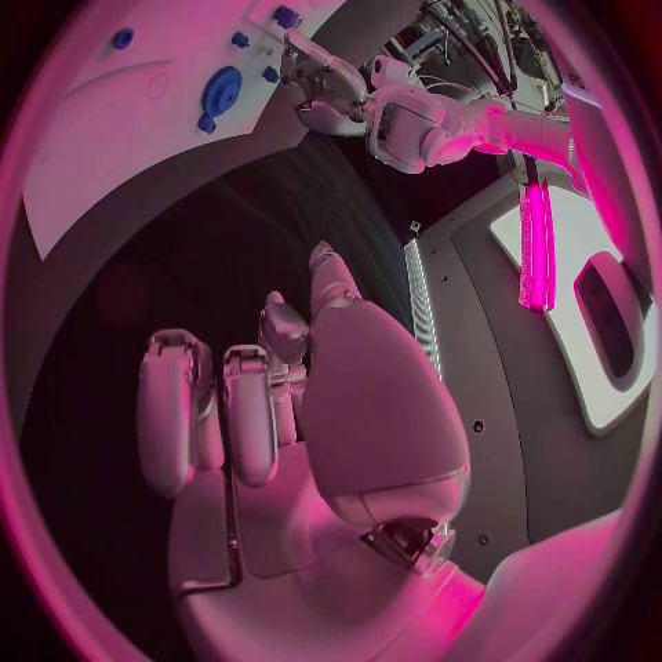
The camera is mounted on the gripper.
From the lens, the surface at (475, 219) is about 1.83 meters away.
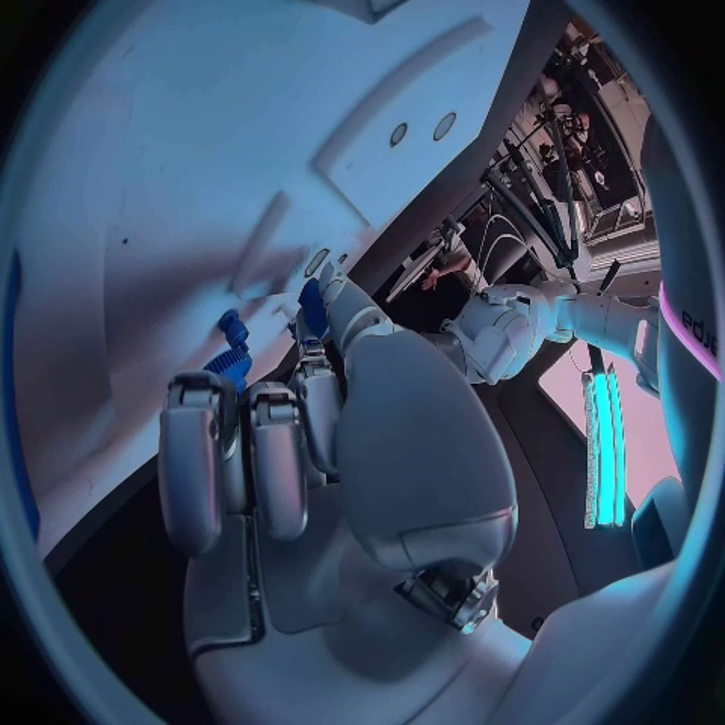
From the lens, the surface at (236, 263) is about 0.09 meters away.
